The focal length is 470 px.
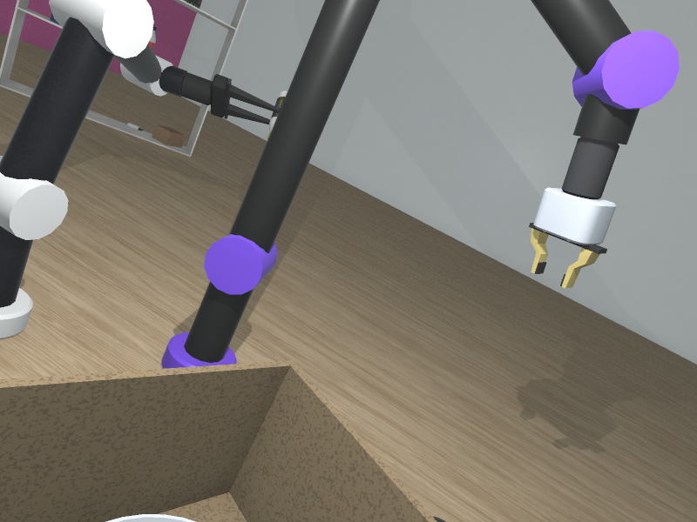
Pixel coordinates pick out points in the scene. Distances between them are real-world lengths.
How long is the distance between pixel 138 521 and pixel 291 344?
0.508 meters

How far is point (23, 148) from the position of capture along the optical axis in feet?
1.675

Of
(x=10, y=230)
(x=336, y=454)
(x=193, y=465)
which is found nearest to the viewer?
(x=336, y=454)

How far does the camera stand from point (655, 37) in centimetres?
47.5

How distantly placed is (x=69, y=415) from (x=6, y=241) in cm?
30.6

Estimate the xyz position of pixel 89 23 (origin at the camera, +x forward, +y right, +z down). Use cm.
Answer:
(49.3, -27.1, -24.9)

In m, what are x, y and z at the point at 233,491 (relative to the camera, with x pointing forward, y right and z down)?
(0.503, -0.123, 0.247)

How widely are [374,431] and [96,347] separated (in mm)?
422

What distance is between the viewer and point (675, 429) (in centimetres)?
150.7

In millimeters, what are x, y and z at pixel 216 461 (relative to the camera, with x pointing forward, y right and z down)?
(466, -130, 198)

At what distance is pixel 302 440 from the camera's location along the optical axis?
444 millimetres

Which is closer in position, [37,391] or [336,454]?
[37,391]

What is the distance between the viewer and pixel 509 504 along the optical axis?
0.723m

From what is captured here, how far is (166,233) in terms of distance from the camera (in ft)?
3.634

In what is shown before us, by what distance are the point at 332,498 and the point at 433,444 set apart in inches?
16.29

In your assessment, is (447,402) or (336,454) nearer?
(336,454)

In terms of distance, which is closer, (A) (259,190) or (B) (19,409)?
(B) (19,409)

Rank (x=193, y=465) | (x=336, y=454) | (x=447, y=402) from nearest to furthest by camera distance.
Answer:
(x=336, y=454)
(x=193, y=465)
(x=447, y=402)

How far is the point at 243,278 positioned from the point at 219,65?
5.412 feet

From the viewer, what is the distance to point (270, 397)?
470 mm

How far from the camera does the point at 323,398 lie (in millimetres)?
438

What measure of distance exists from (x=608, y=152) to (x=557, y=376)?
1.105 m

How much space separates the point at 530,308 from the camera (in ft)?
7.590
